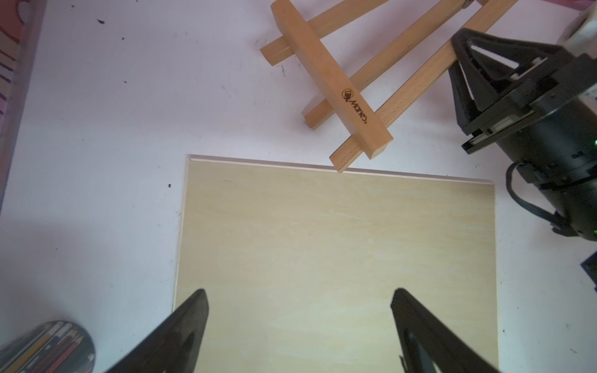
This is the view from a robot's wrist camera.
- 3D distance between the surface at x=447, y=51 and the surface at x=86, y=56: 17 inches
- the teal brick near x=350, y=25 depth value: Can't see any teal brick
